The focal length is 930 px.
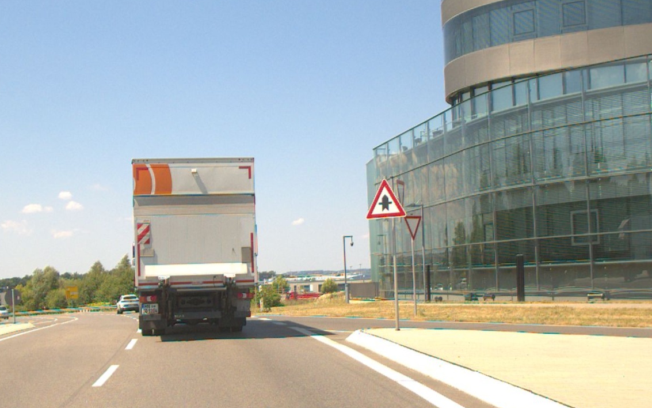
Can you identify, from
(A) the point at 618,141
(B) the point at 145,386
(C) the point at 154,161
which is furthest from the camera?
(A) the point at 618,141

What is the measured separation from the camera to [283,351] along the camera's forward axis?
628 inches

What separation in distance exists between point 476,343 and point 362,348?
2225 mm

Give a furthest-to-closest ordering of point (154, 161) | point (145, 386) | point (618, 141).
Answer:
1. point (618, 141)
2. point (154, 161)
3. point (145, 386)

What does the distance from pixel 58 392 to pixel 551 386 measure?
583cm

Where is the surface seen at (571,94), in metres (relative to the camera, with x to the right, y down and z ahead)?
(10.11, -4.26, 39.13)

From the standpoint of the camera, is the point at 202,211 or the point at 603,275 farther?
the point at 603,275

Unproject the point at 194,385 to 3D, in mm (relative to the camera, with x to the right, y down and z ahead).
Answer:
(-1680, 2202, 11706)

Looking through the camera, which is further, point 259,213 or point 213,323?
point 213,323

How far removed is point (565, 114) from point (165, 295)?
1011 inches

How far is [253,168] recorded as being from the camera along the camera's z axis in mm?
19028

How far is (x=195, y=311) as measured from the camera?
19.0m

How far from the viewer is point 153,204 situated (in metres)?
18.6

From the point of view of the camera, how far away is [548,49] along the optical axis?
47.7m

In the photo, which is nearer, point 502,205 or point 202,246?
point 202,246

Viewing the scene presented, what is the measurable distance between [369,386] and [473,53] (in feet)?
134

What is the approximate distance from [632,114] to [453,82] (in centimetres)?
1571

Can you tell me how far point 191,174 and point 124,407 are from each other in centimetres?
948

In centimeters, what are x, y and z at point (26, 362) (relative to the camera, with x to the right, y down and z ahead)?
(-516, 259, 1568)

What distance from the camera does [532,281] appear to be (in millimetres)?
41323

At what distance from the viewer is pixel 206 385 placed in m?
11.6

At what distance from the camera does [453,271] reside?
47.3m

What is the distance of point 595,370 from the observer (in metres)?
11.4
